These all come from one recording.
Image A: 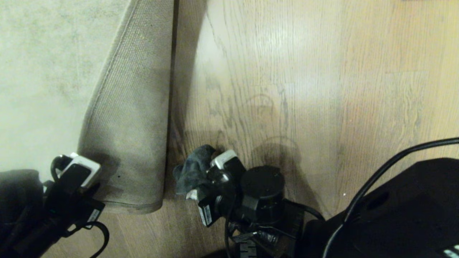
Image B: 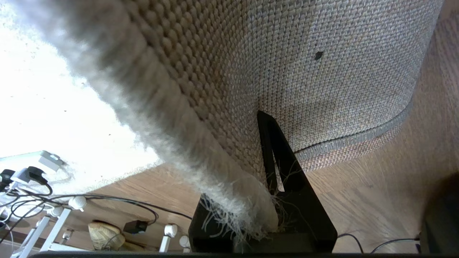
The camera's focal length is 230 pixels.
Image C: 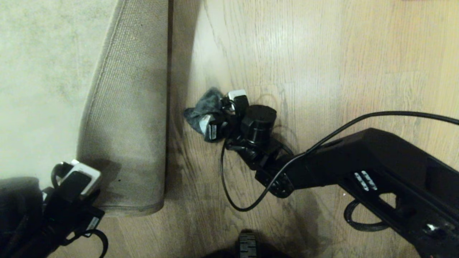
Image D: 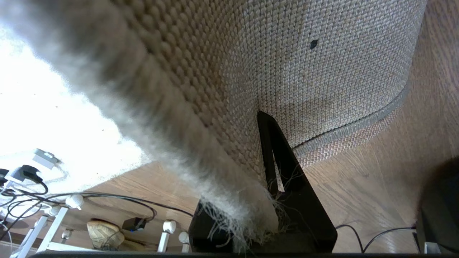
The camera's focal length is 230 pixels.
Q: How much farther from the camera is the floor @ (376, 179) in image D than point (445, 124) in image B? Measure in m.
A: 0.170 meters
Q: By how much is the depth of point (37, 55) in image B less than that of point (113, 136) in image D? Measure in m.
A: 0.142 meters
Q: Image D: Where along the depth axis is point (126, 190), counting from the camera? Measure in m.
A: 0.677 meters
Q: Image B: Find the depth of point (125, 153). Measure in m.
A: 0.490 meters
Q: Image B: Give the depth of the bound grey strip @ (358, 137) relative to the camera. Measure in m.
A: 0.184 meters
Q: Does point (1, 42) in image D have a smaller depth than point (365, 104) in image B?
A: No
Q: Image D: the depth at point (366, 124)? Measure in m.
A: 0.180 meters
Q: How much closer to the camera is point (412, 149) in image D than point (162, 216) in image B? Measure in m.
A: 0.387 meters
